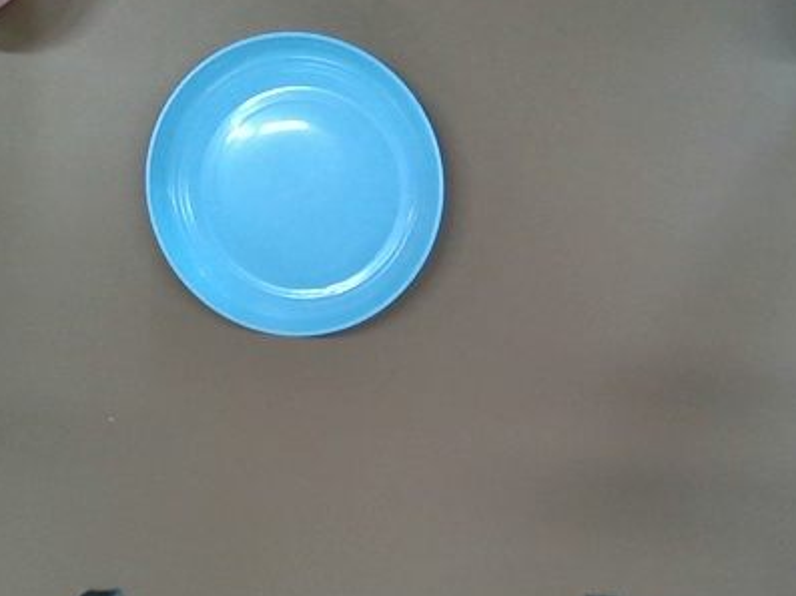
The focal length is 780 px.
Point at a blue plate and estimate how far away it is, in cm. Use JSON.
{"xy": [293, 153], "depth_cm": 53.1}
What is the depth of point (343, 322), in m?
0.540
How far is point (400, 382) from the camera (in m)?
0.563
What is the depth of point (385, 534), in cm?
58.5
